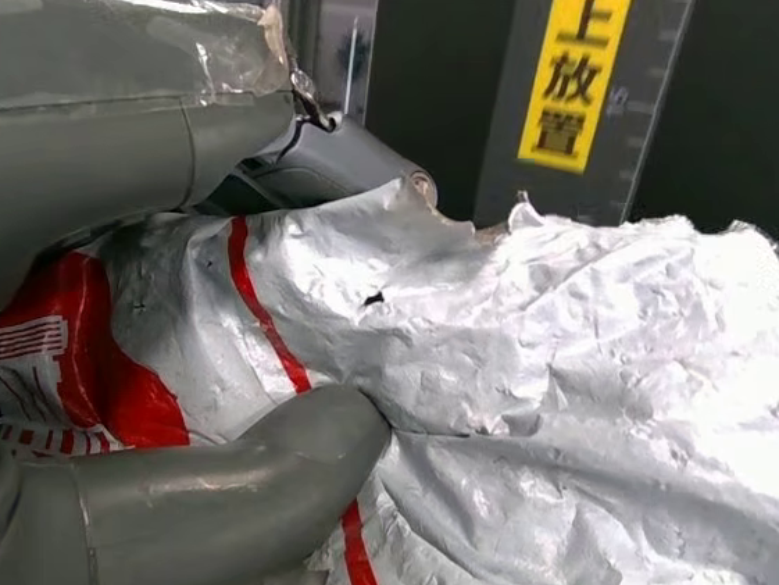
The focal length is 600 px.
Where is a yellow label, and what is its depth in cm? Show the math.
Pixel: (574, 74)
Edge pixels: (539, 62), (610, 78)
Apparent size = sqrt((610 - 539)**2 + (78 - 62)**2) = 73 px
Physical size ~ 2.1 cm
Depth = focal length * physical size / apparent size = 600 * 2.1 / 73 = 17.3 cm
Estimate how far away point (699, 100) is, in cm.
16.7
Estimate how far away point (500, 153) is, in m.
0.198
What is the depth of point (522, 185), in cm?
19.8
